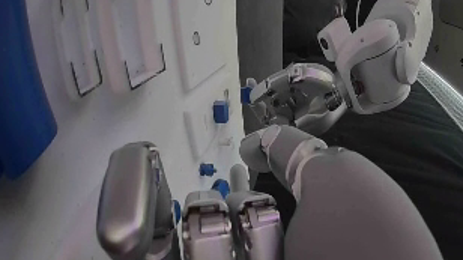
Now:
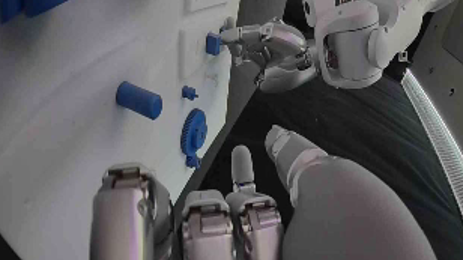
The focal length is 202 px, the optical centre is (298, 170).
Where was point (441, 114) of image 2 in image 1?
[457, 89]
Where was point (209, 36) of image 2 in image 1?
[216, 106]
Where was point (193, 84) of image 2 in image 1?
[209, 160]
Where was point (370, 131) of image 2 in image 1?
[392, 133]
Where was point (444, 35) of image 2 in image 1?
[439, 9]
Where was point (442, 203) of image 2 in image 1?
out of view
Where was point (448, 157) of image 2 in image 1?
out of view
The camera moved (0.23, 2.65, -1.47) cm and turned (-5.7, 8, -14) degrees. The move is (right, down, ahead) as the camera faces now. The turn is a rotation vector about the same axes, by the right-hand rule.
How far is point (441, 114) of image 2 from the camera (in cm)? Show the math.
Same point in image 1: (457, 89)
Lens distortion: too large to triangulate
Depth by eye ≈ 172.6 cm
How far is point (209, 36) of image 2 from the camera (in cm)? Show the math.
Same point in image 1: (216, 106)
Lens distortion: too large to triangulate
Depth by eye ≈ 23.5 cm
